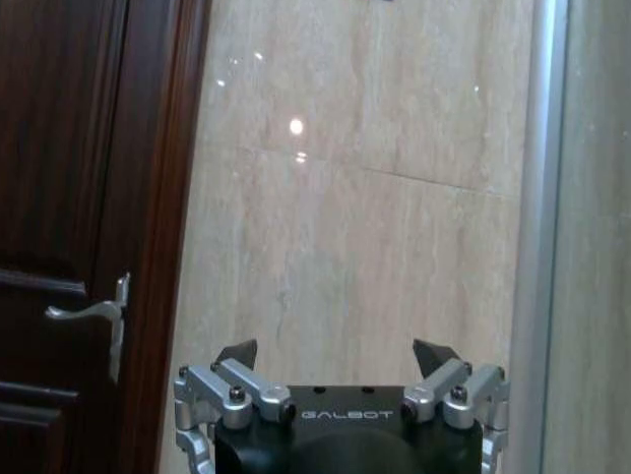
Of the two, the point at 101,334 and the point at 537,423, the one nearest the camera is the point at 537,423.
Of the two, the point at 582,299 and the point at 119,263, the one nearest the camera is the point at 582,299.
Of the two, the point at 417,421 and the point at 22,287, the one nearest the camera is the point at 417,421.
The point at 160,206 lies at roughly 471mm from the camera.
